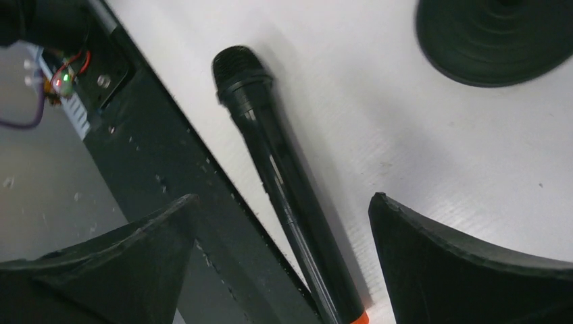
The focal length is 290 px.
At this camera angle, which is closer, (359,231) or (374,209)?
(374,209)

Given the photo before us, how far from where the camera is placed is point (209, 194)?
29.1 cm

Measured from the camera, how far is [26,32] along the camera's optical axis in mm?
301

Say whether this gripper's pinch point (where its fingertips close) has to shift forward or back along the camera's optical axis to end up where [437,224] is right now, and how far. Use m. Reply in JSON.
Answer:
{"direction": "back", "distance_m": 0.049}

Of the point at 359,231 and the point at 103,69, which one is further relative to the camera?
the point at 103,69

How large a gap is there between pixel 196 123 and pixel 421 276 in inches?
10.02

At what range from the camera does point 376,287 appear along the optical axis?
0.232 metres

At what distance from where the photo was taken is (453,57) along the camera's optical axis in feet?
0.675

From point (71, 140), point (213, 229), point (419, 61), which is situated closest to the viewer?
point (419, 61)

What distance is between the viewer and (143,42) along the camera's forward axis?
0.322 meters

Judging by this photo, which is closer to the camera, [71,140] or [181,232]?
[181,232]

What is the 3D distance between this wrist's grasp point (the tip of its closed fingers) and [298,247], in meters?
0.088

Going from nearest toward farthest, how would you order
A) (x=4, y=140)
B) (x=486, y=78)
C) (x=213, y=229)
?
(x=486, y=78) < (x=213, y=229) < (x=4, y=140)

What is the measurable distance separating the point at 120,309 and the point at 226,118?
222 millimetres

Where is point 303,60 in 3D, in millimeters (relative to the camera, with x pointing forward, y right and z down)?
(256, 14, -92)

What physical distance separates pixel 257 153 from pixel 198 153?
0.094 m

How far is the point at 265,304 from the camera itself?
26.7 centimetres

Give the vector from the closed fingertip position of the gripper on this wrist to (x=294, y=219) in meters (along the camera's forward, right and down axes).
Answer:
(0.073, 0.007, 0.024)

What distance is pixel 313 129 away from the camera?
25.2cm

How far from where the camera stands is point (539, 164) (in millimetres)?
196

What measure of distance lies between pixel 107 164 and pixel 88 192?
0.155 ft

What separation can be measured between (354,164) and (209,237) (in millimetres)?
159

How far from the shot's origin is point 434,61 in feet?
0.696

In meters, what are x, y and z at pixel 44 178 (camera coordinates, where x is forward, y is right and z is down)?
(0.383, -0.323, 0.019)

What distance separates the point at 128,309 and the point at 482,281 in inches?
3.63

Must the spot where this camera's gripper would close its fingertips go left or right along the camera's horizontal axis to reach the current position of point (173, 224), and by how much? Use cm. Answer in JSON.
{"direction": "left", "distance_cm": 4.4}

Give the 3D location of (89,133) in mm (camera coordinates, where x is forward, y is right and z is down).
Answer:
(352, -241, -38)
